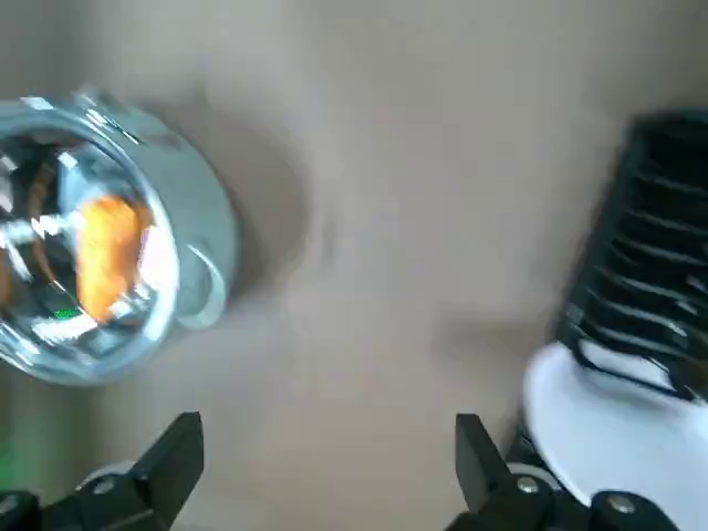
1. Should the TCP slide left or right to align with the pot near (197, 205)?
Left
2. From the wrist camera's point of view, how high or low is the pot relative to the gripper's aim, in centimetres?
Up 8.4 cm
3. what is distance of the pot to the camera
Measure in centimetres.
Roughly 40.3 cm
